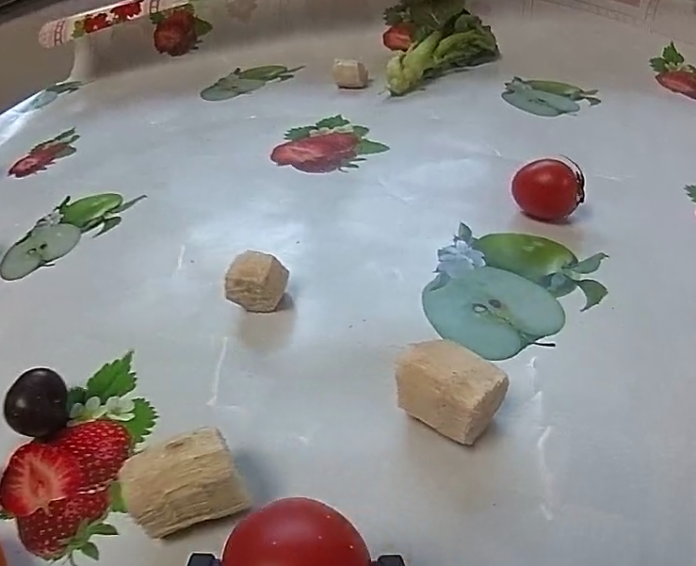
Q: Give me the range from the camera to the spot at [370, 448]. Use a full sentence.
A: In this image, the depth of the spot at [370, 448] is roughly 188 mm.
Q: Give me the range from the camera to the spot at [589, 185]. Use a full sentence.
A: In this image, the depth of the spot at [589, 185] is roughly 318 mm.
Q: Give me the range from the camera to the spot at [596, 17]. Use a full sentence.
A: In this image, the depth of the spot at [596, 17] is roughly 500 mm.
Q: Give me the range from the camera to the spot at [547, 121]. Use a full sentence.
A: In this image, the depth of the spot at [547, 121] is roughly 392 mm.
